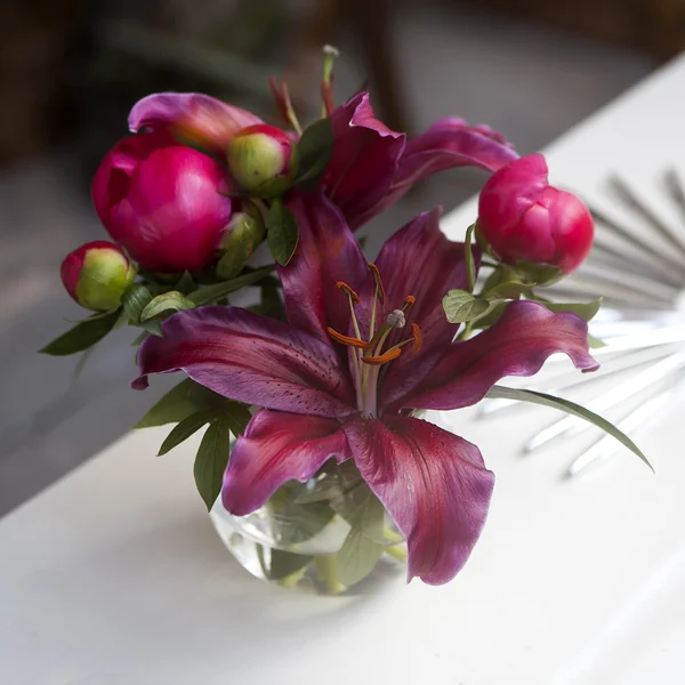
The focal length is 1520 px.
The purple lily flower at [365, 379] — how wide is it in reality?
Roughly 181 millimetres.
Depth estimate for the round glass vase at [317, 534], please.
Roughly 713 millimetres.
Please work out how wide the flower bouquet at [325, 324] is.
Roughly 226 millimetres.
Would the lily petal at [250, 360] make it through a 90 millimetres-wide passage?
Yep.
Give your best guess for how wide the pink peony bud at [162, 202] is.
Roughly 62 millimetres.
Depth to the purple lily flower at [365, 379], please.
Roughly 662 millimetres.
